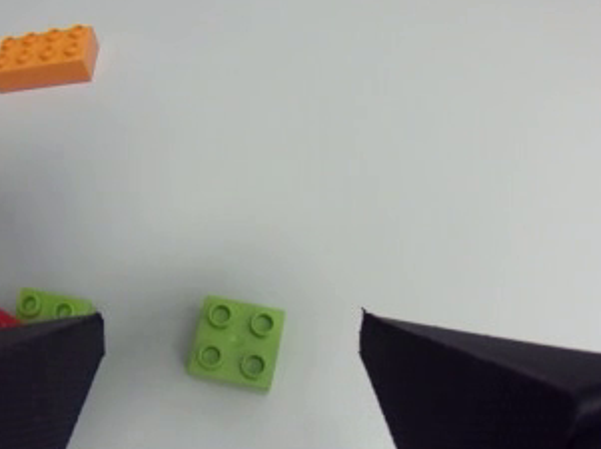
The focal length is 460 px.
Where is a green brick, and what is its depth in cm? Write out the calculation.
Location: (240, 328)
Endpoints: (196, 334), (276, 351)
Size in pixels = √((276 - 196)² + (351 - 334)²) = 82 px
True size ≈ 3.0 cm
Depth = focal length × true size / size in pixels = 460 × 3.0 / 82 = 16.8 cm
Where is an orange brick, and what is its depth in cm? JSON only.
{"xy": [40, 60], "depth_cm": 23.8}
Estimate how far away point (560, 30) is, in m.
0.29
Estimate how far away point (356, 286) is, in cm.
19.2
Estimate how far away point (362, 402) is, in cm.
16.8
